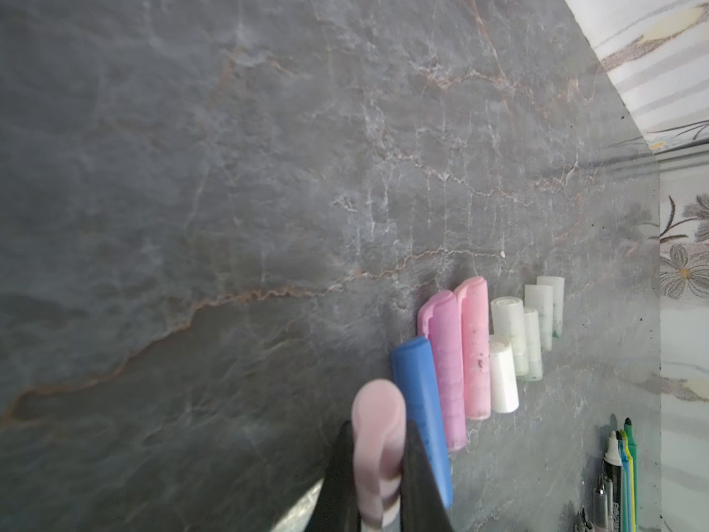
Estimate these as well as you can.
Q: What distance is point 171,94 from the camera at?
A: 2.9 in
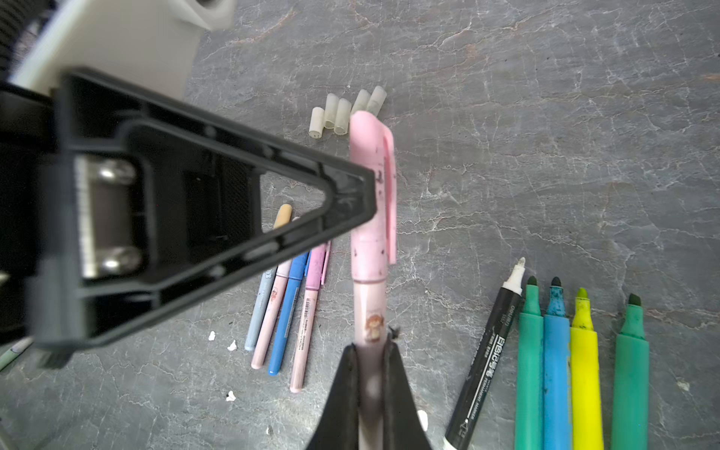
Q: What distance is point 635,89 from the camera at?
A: 8.4 in
